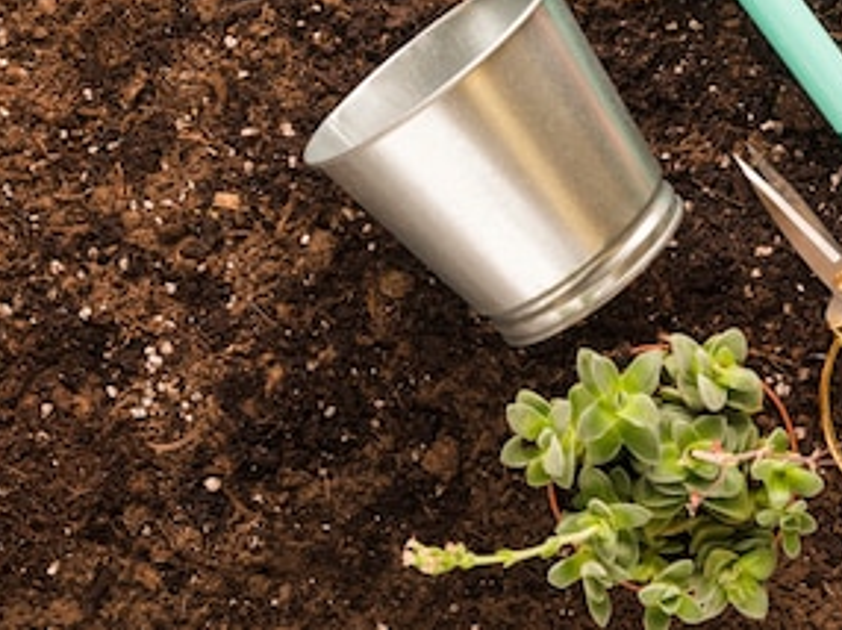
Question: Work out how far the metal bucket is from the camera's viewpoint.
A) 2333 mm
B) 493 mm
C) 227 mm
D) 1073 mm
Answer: D

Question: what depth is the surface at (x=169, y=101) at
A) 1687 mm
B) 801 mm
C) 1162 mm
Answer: C

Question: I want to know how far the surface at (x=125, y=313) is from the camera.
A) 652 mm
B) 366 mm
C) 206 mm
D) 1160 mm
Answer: D

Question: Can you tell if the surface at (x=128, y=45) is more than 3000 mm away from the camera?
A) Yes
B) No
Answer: B

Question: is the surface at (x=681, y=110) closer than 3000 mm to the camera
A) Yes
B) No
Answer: A

